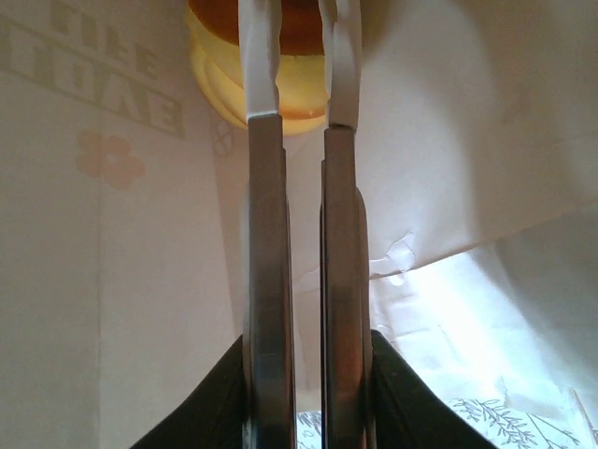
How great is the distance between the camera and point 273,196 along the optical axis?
7.8 centimetres

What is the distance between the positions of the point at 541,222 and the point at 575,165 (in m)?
0.03

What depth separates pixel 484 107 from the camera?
6.47 inches

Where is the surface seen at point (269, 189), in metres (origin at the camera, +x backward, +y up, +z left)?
(-0.078, 0.008, 0.007)

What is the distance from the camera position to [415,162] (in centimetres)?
18.9

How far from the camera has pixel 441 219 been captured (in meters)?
0.19

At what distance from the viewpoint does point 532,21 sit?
147mm

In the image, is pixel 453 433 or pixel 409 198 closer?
pixel 453 433

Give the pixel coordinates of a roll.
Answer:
(213, 89)

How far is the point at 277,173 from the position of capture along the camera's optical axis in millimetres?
79

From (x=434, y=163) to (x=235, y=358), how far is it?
14.9cm

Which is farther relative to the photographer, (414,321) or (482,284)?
(414,321)

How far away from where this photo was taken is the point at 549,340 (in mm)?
175

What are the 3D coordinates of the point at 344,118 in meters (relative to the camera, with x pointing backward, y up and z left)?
(-0.083, 0.025, -0.010)

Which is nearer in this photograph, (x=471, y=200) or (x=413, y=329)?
(x=471, y=200)

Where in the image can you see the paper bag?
[122, 243]

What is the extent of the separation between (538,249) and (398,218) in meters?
0.07

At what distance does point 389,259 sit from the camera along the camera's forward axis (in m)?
0.21

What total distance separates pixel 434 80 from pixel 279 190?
0.13 metres
